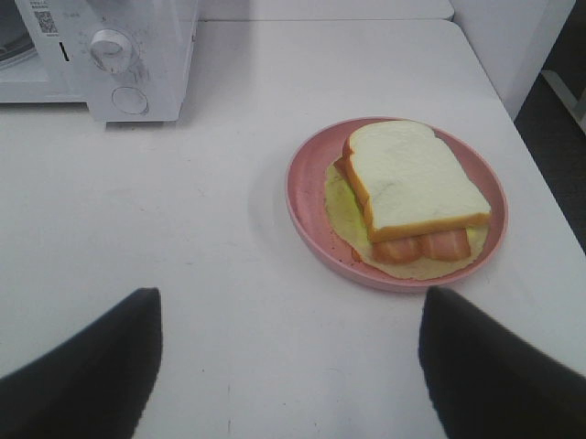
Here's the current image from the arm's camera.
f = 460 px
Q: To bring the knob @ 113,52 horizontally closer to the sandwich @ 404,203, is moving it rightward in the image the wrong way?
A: no
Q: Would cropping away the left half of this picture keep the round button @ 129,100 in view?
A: no
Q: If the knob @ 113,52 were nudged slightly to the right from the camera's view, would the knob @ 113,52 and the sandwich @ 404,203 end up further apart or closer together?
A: closer together
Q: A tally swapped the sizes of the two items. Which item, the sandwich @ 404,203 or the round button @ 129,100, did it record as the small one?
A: the sandwich
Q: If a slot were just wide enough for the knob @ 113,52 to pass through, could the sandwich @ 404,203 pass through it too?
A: no
